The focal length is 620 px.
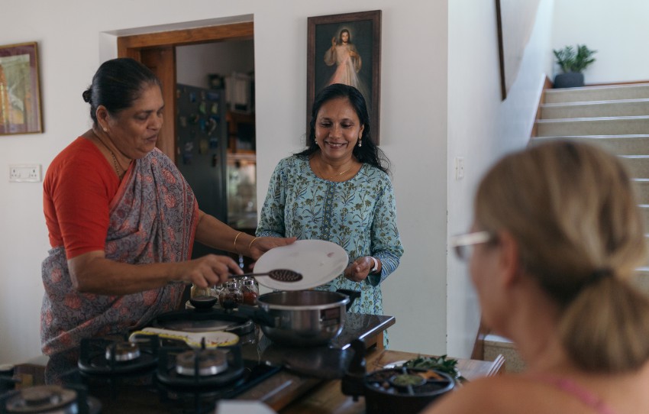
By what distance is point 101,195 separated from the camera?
1.50m

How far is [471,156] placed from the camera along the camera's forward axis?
2.94 metres

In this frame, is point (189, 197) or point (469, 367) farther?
point (189, 197)

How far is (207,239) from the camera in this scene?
6.30 ft

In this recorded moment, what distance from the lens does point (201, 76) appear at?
17.6ft

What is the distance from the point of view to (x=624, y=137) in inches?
176

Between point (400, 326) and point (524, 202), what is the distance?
6.65ft

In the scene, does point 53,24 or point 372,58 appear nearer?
point 372,58

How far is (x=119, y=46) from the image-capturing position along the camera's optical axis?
329 cm

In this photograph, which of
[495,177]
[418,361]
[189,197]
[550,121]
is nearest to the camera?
[495,177]

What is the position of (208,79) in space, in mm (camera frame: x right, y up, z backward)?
(-1018, 1119, -5453)

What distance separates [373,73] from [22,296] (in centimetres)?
231

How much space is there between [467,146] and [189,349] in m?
1.98

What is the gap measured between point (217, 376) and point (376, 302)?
110 cm

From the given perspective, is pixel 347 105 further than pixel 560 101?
No

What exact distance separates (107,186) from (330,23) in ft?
4.92

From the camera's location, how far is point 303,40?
110 inches

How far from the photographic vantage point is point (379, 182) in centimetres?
212

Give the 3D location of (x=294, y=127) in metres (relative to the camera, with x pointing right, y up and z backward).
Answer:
(-0.14, 0.37, -2.84)

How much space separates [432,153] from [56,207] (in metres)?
1.58

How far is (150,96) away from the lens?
155 centimetres

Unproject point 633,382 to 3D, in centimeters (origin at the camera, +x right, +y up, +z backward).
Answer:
(38, -22, -76)

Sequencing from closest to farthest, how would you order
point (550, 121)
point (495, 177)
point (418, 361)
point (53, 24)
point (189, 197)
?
1. point (495, 177)
2. point (418, 361)
3. point (189, 197)
4. point (53, 24)
5. point (550, 121)
